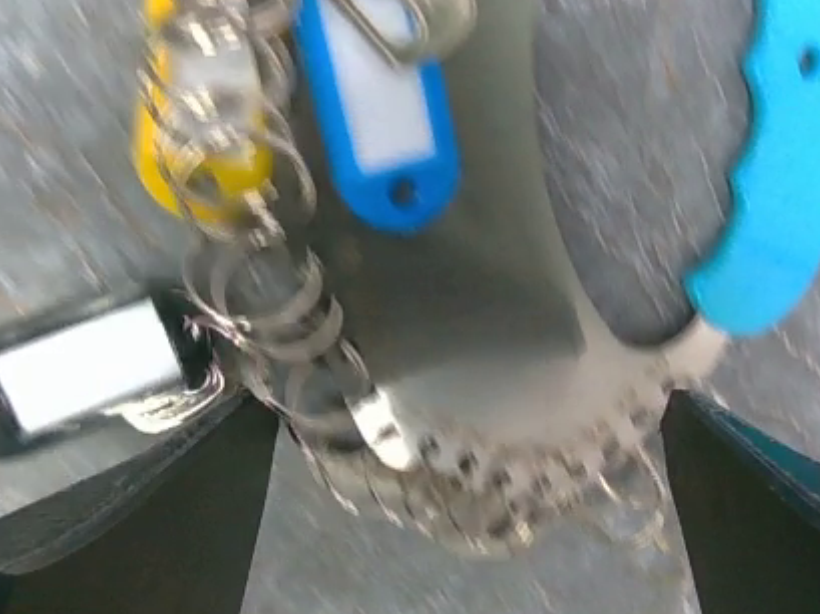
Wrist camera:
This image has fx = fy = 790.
**Which way is the blue-tagged key at x=369, y=99 from the fingertips, left or right, and how far? A rough figure will do. Tell me briefly.**
Probably 16 mm left.

**the yellow tag at x=191, y=119 less than 100 mm from the end effector fingertips
Yes or no?**
yes

**If we only count the gripper's forward direction, how far is the blue-tagged key at x=369, y=99 from the fingertips? A rough figure will do. Tell me briefly.**
Estimated 33 mm.

**From the wrist camera view, how far is the black-and-white tag at x=69, y=378 from the fingertips? A rough figure will do. Tell me briefly.**
The black-and-white tag at x=69, y=378 is 72 mm away.

